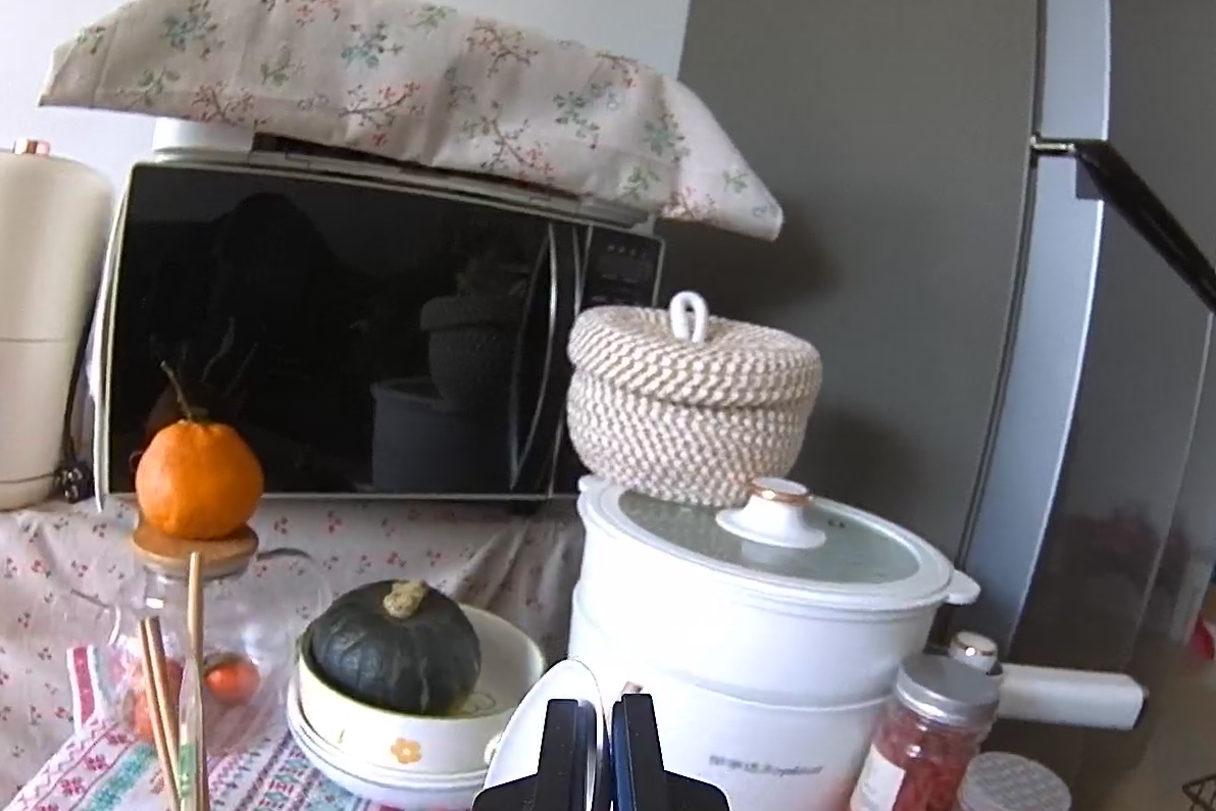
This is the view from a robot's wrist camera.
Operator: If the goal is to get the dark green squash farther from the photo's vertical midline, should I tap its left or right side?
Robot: right
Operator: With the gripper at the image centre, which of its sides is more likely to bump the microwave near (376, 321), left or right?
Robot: left
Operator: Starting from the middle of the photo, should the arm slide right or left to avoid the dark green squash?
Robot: right
